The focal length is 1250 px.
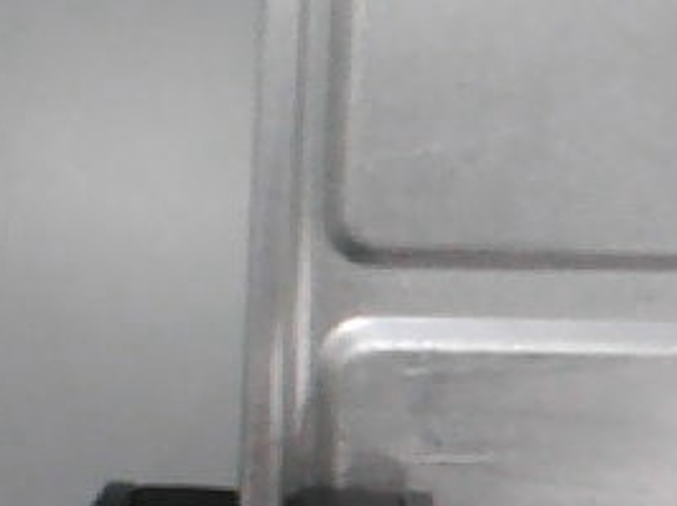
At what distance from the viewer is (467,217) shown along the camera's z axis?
0.137m

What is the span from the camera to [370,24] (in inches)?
5.32

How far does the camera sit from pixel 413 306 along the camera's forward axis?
13.6 cm

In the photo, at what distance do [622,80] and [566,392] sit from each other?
34 millimetres

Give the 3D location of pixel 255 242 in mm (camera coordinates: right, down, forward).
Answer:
(-9, -1, 131)

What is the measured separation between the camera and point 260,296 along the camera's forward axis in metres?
0.129

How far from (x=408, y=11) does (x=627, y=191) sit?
0.100 feet

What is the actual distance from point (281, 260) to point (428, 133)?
0.069 ft

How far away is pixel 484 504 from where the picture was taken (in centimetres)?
13.9

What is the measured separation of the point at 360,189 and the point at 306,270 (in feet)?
0.034

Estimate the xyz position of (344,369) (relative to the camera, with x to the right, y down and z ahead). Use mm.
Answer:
(1, 13, 135)

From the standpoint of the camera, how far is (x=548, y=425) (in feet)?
0.463

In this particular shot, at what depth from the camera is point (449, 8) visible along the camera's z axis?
5.38 inches

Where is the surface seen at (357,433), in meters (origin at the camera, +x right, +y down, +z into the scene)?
(0.002, 0.019, 0.135)

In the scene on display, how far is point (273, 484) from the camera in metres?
0.119

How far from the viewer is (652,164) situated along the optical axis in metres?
0.140
